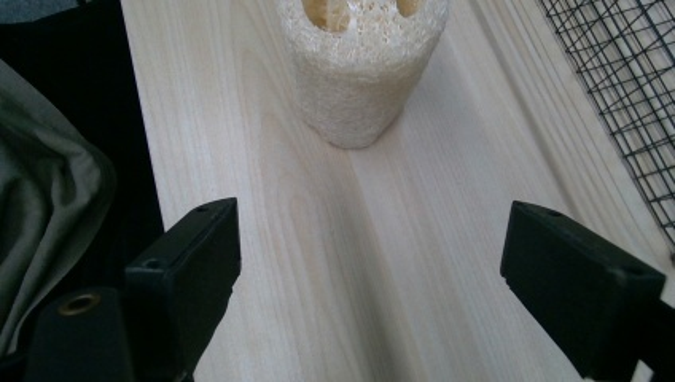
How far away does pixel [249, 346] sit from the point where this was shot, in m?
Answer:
0.171 metres
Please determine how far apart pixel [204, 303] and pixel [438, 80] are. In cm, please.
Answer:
17.6 centimetres
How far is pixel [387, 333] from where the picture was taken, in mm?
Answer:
170 millimetres
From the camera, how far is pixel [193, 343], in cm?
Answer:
7.0 centimetres
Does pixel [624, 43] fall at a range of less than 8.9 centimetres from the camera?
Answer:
no
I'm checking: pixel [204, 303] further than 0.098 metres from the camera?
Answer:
no
